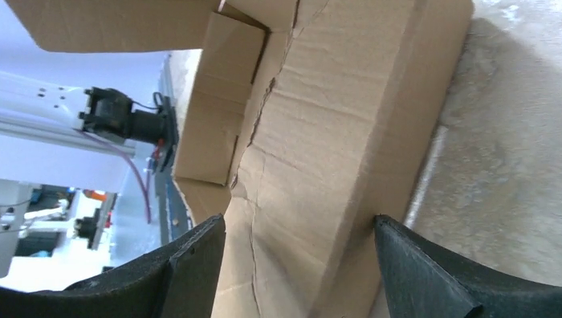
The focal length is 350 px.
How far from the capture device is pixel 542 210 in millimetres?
126

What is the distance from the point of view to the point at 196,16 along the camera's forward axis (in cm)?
32.4

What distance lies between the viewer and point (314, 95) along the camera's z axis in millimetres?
152

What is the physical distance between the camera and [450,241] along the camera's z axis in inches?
6.20

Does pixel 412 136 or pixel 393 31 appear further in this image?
pixel 412 136

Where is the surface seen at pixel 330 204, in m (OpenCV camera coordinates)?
(0.020, 0.018, 0.136)

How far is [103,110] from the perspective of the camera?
64.4 cm

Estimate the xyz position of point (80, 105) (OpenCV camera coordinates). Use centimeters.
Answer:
(-36.2, -9.7, 65.3)

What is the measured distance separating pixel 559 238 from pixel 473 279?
0.072m

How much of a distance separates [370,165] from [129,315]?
0.300 feet

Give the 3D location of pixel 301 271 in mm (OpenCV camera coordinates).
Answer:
(8, 45, 140)

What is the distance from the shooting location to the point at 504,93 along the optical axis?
14.8 centimetres

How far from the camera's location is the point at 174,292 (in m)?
0.092

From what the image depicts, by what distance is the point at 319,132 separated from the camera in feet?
0.481

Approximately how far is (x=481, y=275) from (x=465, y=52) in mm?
128

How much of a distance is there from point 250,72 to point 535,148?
277mm

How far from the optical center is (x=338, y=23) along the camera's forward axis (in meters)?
0.149

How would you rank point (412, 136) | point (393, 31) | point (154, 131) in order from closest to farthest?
1. point (393, 31)
2. point (412, 136)
3. point (154, 131)

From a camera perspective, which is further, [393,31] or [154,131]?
[154,131]

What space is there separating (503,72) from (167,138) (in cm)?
61.5

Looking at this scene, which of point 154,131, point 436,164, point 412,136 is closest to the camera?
point 412,136

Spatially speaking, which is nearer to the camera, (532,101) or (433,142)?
(532,101)

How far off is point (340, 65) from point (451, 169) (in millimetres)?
75
